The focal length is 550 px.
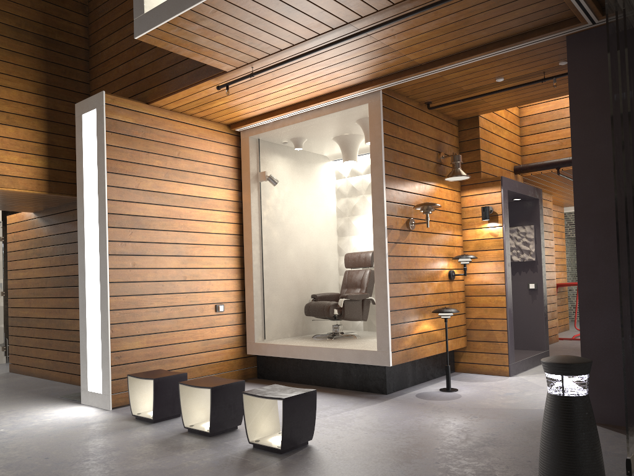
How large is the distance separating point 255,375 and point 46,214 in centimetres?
347

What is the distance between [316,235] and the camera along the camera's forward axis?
7438 mm

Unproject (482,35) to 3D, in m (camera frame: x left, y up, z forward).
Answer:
(-1.30, 1.82, 4.32)

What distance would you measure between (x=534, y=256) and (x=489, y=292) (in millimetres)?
1339

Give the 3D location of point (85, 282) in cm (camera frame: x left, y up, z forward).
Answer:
(234, -17, 554)

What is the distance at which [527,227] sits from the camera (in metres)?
7.40

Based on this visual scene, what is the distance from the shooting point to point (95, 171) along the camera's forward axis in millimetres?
5423

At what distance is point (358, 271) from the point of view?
701 centimetres

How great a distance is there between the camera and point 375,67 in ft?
16.2

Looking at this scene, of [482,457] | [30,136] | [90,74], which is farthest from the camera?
[90,74]

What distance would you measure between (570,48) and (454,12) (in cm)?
112

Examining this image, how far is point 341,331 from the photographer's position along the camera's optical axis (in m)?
6.82

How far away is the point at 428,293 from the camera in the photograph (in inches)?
233

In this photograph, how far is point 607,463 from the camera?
3348 mm

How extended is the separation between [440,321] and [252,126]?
3108 millimetres

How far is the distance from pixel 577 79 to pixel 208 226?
395 cm

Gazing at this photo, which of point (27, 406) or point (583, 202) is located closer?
point (583, 202)

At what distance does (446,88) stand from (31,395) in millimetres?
5552

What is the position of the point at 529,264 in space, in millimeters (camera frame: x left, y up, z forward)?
(-2871, 15, 7404)

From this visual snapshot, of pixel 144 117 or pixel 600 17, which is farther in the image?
pixel 144 117

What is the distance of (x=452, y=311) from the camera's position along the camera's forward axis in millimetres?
5549

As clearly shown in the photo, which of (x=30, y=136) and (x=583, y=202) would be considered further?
(x=30, y=136)

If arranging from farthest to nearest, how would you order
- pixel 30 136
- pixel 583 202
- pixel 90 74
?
pixel 90 74
pixel 30 136
pixel 583 202
